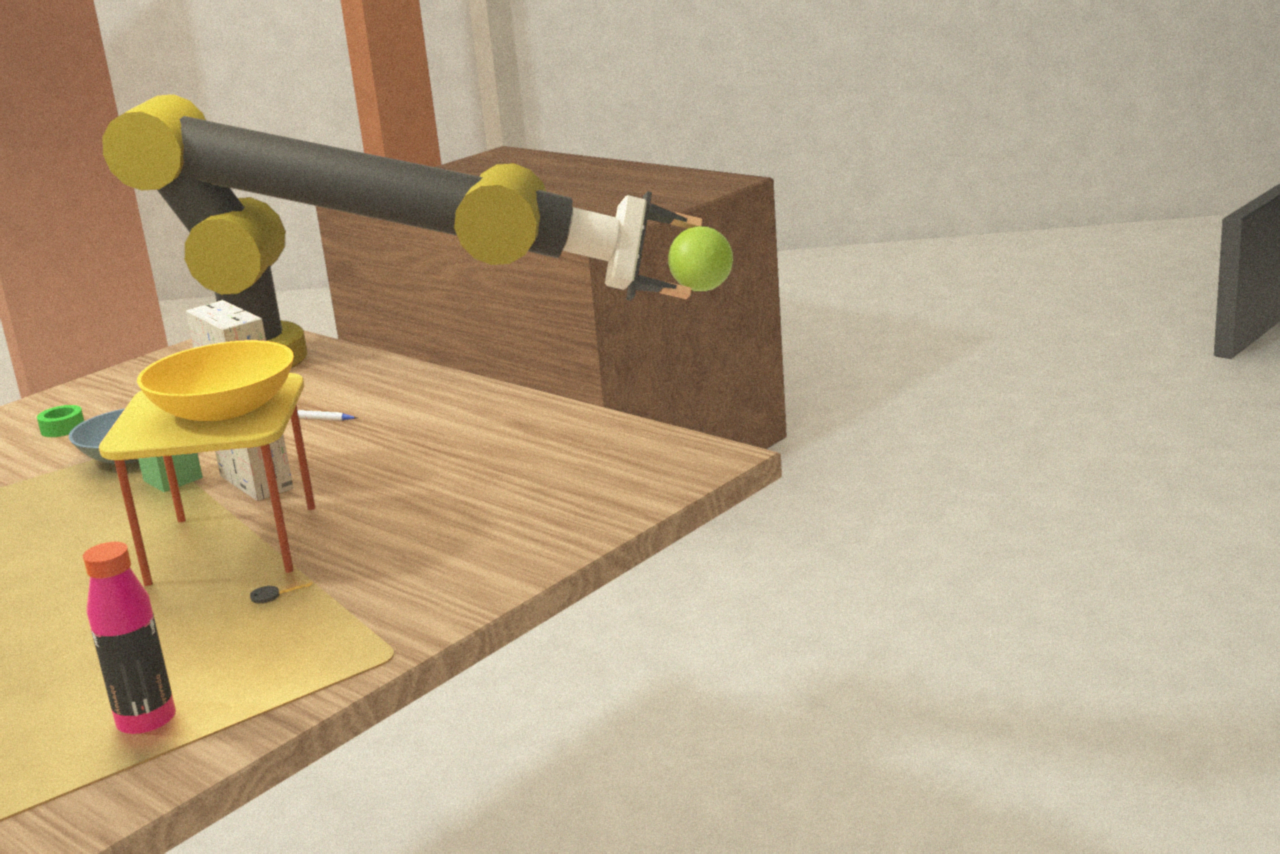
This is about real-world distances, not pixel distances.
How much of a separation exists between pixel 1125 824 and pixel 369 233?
1906 mm

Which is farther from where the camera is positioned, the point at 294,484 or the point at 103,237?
the point at 103,237

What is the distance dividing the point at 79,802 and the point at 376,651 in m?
0.241

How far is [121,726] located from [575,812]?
3.928 feet

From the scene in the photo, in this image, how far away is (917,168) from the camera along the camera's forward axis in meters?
4.615

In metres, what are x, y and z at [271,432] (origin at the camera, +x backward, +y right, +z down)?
(-1.260, -0.302, 0.005)

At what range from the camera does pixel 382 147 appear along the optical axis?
3913 mm

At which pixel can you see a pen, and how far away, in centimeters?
[324, 415], 163.4 centimeters

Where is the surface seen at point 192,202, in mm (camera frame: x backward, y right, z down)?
(-1723, -502, -252)

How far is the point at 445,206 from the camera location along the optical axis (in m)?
1.659

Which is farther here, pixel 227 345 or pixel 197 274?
pixel 197 274

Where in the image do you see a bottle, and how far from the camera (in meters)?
[127,641], 1.071 meters

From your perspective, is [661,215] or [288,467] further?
[661,215]

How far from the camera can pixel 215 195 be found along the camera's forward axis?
1730 mm

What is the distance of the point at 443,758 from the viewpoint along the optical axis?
236.6cm

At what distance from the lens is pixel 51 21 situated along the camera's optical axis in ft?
12.489

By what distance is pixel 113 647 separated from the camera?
1.071 meters

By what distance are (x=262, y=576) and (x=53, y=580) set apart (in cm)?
19.0

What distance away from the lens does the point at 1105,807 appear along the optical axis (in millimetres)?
2123
